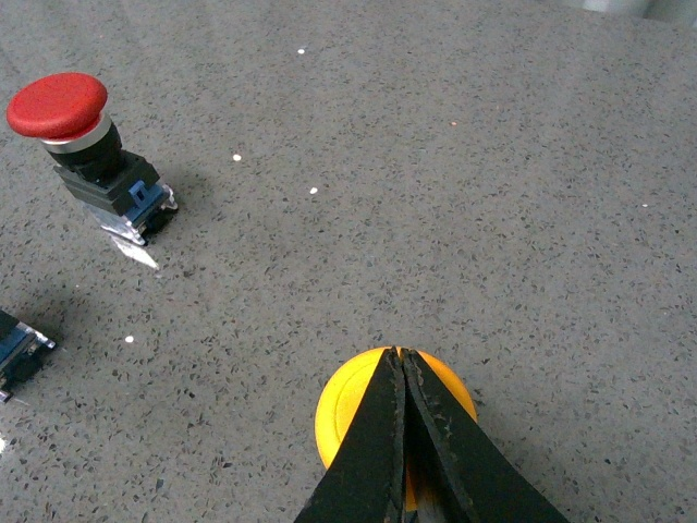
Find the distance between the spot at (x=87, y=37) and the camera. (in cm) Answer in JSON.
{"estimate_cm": 34.3}
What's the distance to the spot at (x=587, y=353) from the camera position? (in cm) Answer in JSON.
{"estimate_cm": 18.3}
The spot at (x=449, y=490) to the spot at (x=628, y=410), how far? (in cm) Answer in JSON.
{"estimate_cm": 14.6}
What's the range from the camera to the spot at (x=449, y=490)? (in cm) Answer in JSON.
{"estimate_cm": 6.3}
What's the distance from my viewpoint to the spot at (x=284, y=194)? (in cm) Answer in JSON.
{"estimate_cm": 24.0}
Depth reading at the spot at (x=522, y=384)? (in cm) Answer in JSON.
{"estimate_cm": 17.8}
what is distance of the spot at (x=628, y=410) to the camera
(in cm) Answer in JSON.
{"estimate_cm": 17.0}
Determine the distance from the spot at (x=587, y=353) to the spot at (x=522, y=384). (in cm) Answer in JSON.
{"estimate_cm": 3.3}
